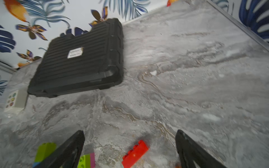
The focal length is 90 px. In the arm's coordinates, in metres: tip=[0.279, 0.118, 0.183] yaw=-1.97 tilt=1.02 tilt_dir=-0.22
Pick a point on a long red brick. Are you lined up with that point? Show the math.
Long red brick: pixel (135, 154)
Going straight down, the gripper lands at: (150, 139)
Error right in the picture: about -0.032 m
Error up in the picture: about -0.028 m
Picture right, in the arm's axes = (cos(yaw), sin(yaw)) = (cos(-1.97), sin(-1.97)) = (-0.389, -0.921)
Picture up, in the arm's axes = (-sin(yaw), cos(yaw)) = (0.921, -0.389)
Move = error right * picture right + error up * picture up = -0.032 * (-0.389, -0.921) + (-0.028) * (0.921, -0.389) = (-0.013, 0.040) m
Target = tip + move = (0.279, 0.118) + (-0.013, 0.040) = (0.266, 0.158) m
Length of the move = sqrt((-0.013)^2 + 0.040^2) = 0.042 m
Lined up (within 0.02 m)? 0.042 >= 0.02, so no
